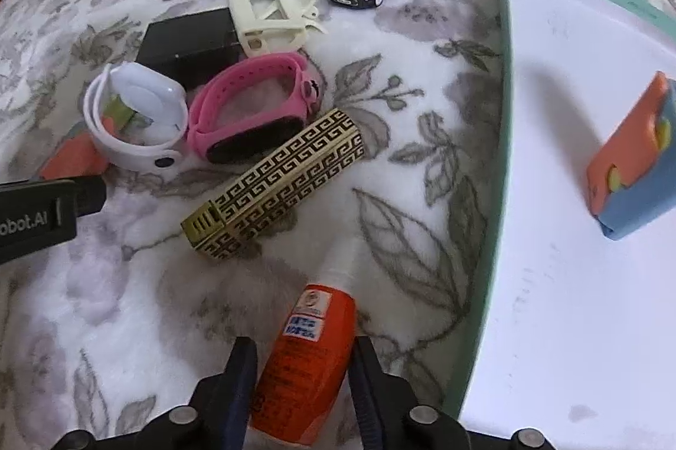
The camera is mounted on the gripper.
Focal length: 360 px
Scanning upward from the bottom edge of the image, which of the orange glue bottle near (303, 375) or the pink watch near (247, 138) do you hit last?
the pink watch

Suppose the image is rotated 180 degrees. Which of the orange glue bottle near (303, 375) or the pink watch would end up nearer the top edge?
the orange glue bottle

